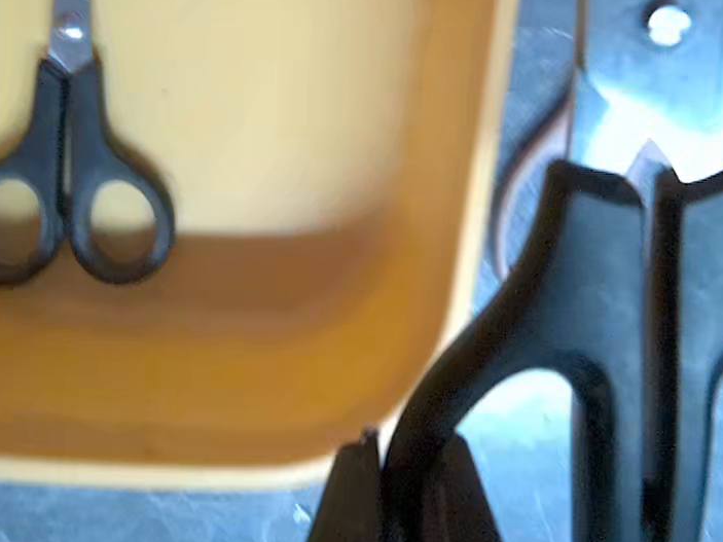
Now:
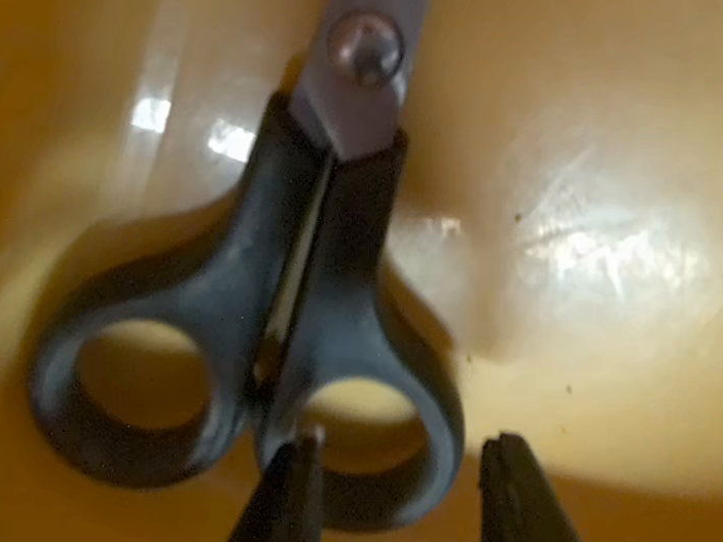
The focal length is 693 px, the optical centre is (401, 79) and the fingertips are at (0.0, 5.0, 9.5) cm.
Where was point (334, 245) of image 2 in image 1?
[83, 116]
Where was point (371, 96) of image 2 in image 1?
[78, 42]
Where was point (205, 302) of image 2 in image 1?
[28, 163]
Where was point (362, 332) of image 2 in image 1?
[109, 156]
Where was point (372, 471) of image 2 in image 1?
[133, 259]
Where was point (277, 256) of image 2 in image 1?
[57, 128]
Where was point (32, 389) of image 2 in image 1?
out of view
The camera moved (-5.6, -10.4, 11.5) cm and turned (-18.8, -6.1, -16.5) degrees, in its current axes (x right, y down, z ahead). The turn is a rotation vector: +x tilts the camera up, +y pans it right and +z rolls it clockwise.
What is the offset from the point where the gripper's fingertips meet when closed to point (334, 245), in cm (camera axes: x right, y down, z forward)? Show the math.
Same point in image 1: (83, 116)
Lens distortion: small
Corrected for the turn = (83, 116) rotated by (18.8, 6.1, 16.5) degrees = (188, -195)
Shift in y = -195 − 245 = -440 px
Pixels from centre = -195 − 79 = -274 px
Depth = (focal length × move down − pixels from centre × move ahead) / shift = (693 × (-10.4) − (-274) × 11.5) / (-440) = (-7207.2 − (-3151)) / (-440) = -4056.2 / (-440) = 9.2 cm
Right of the camera = (x − centre x) × depth / focal length = (334 − 401) × 9.2 / 693 = -0.9 cm
Down from the camera = (y − centre y) × depth / focal length = (245 − 79) × 9.2 / 693 = 2.2 cm
Offset = (right, down, depth) − fingertips = (-0.9, 2.2, 9.2) − (0.0, 5.0, 9.5) = (-0.9, -2.8, -0.3) cm
If I closed now, would that point be between the fingertips? no
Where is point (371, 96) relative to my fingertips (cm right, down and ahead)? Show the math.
Same point in image 1: (78, 42)
Lens distortion: small
Corrected for the turn = (78, 42) rotated by (18.8, 6.1, 16.5) degrees = (196, -277)
Shift in y = -277 − 96 = -373 px
Pixels from centre = -277 − 79 = -356 px
Depth = (focal length × move down − pixels from centre × move ahead) / shift = (693 × (-10.4) − (-356) × 11.5) / (-373) = (-7207.2 − (-4094)) / (-373) = -3113.2 / (-373) = 8.3 cm
Right of the camera = (x − centre x) × depth / focal length = (371 − 401) × 8.3 / 693 = -0.4 cm
Down from the camera = (y − centre y) × depth / focal length = (96 − 79) × 8.3 / 693 = 0.2 cm
Offset = (right, down, depth) − fingertips = (-0.4, 0.2, 8.3) − (0.0, 5.0, 9.5) = (-0.4, -4.8, -1.2) cm
If I closed now, would that point be between the fingertips? no
